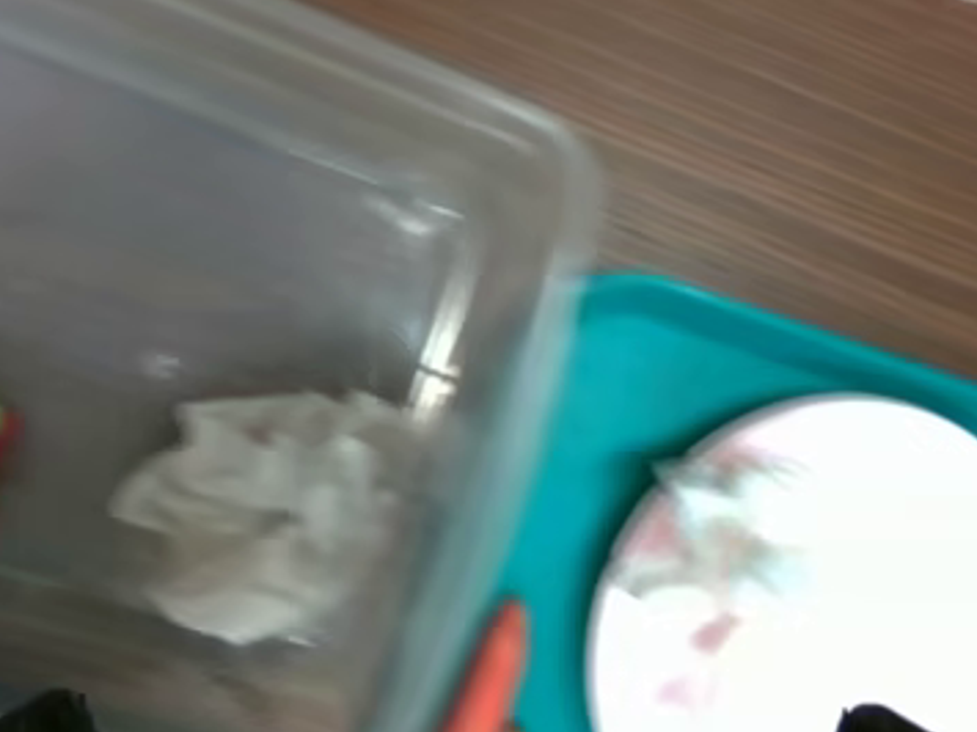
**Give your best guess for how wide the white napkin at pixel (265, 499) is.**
~8.7 cm

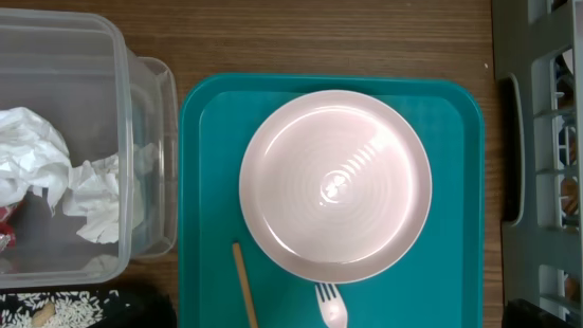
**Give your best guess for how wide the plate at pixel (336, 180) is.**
~18.7 cm

